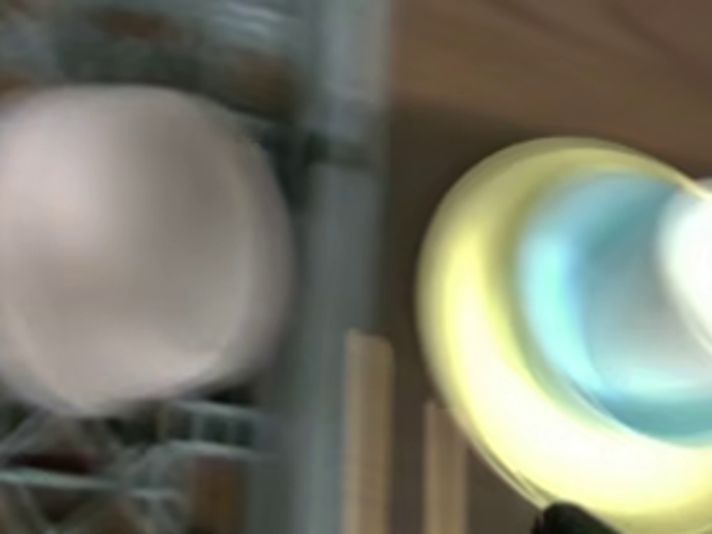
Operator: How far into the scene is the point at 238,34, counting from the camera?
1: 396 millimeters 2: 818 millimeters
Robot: 1
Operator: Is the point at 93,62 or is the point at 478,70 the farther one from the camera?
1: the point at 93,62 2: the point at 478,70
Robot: 2
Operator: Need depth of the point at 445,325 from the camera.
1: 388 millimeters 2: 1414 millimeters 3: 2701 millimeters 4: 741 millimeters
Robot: 1
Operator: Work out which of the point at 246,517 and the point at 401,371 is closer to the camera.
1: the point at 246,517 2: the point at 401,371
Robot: 1
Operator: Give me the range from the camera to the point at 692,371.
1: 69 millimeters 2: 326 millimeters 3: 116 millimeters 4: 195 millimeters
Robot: 2
